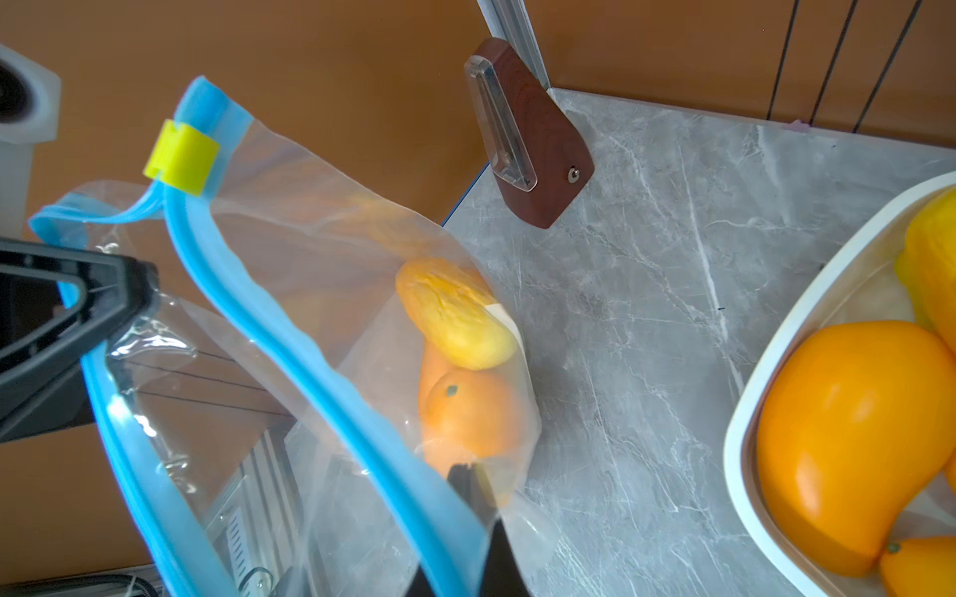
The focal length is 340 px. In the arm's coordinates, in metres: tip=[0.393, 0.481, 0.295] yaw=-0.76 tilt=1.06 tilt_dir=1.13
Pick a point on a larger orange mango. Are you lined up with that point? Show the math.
Larger orange mango: at (858, 417)
Spot straight below the gripper: (617, 493)
Error right in the picture ≈ 0.155 m
Error up in the picture ≈ 0.037 m
Picture right, in the arm's axes = (cos(yaw), sin(yaw)) = (cos(-0.76), sin(-0.76)) = (0.725, -0.689)
Picture up, in the arm's axes = (-sin(yaw), cos(yaw)) = (0.689, 0.725)
Move = error right × picture right + error up × picture up = 0.155 × (0.725, -0.689) + 0.037 × (0.689, 0.725) = (0.138, -0.080) m
Goal = tip + move = (0.393, 0.481) + (0.138, -0.080) = (0.531, 0.401) m
Length of the move = √(0.138² + (-0.080)²) = 0.160 m
Lined up (within 0.02 m)? 0.160 ≥ 0.02, so no
